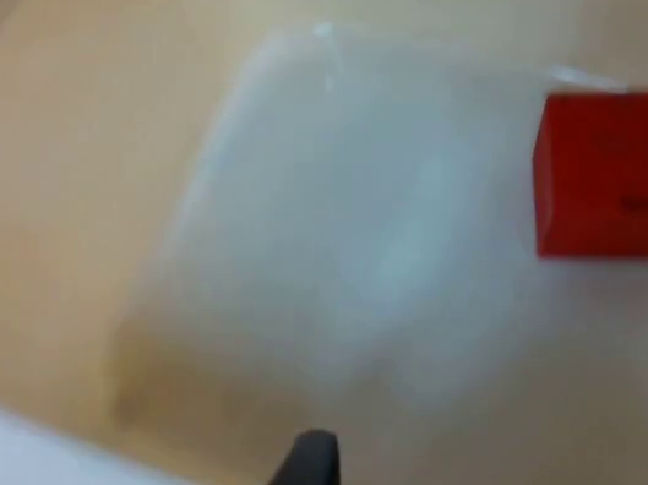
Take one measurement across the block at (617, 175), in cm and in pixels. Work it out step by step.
Real span ≈ 6.0 cm
Edges: (617, 93), (617, 257)
Span in the image = 257 - 93 = 164 px
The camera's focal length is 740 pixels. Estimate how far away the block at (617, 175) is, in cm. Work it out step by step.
Distance from the camera = focal length × real span / span in the image = 740 × 6.0 / 164 = 27.1 cm
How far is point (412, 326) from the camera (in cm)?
29.0
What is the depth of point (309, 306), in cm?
29.7
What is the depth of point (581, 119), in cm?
25.9
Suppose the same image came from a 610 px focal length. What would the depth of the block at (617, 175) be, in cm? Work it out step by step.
Distance from the camera = focal length × real span / span in the image = 610 × 6.0 / 164 = 22.3 cm
